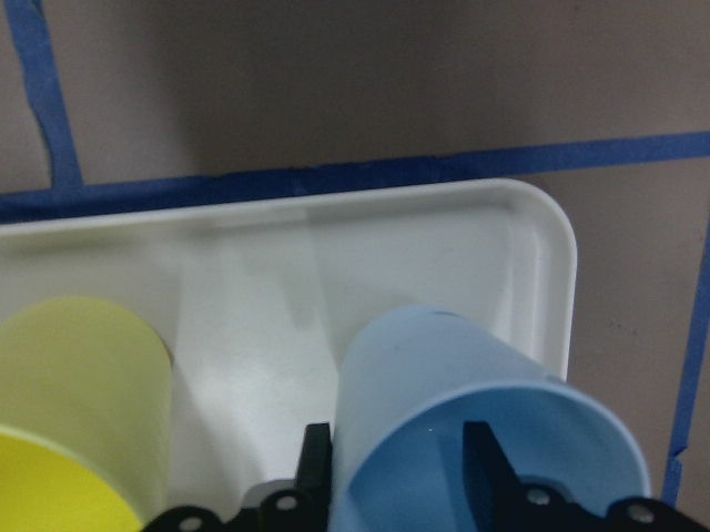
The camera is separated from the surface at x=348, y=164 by 176mm.
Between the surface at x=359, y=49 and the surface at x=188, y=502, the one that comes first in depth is the surface at x=359, y=49.
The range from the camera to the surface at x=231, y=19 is 155mm.
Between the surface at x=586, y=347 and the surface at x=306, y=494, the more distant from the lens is the surface at x=586, y=347.
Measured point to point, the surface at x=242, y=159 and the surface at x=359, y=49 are 52mm apart.
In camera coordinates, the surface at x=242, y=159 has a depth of 169mm.
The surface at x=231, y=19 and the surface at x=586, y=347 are 187mm apart.
